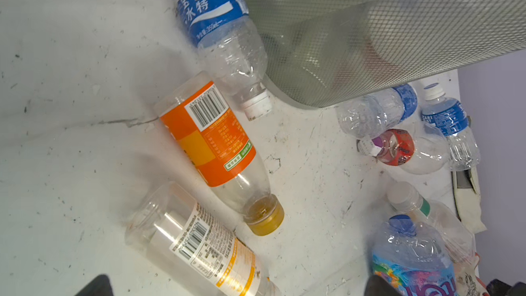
(1) Fingers open to 8cm. Is the orange-label bottle at (214, 135) too wide for them?
[1] No [2] Yes
Solution: 1
(2) Tell me whether the blue-label bottle at (218, 17) needs to go down or up in the image to reach the pale-label bottle at (201, 255).
[1] up [2] down
Solution: 2
(3) Which way, up or down in the image, would the orange-label bottle at (214, 135) have to slide to end up at the pale-label bottle at (201, 255)?
[1] down [2] up
Solution: 1
